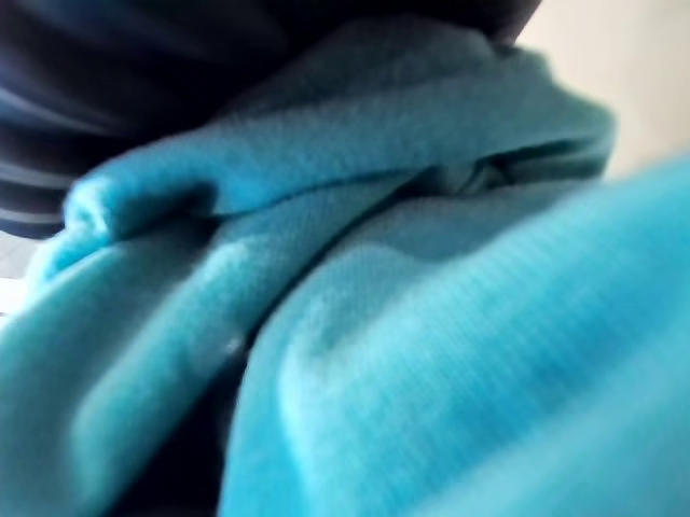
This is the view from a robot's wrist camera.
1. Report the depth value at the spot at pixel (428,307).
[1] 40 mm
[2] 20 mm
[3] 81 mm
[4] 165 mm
1
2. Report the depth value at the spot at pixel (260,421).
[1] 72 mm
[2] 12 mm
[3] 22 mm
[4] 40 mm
4
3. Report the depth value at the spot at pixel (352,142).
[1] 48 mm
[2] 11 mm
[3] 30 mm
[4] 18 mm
1
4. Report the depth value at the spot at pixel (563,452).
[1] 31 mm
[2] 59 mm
1
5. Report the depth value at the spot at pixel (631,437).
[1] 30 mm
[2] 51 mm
1
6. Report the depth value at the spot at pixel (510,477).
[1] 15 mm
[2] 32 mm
2
